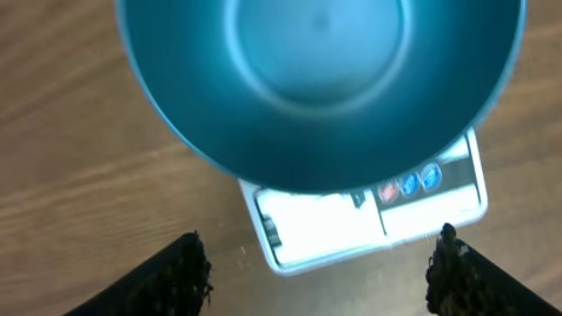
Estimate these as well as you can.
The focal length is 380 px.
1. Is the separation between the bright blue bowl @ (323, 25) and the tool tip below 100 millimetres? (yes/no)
No.
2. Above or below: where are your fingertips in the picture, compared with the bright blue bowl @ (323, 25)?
Below.
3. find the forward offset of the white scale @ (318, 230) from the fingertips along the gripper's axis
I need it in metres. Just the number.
0.122
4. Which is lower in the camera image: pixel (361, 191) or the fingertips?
The fingertips.
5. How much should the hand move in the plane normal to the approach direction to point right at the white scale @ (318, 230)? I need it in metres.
0.005 to the left; 0.103 down
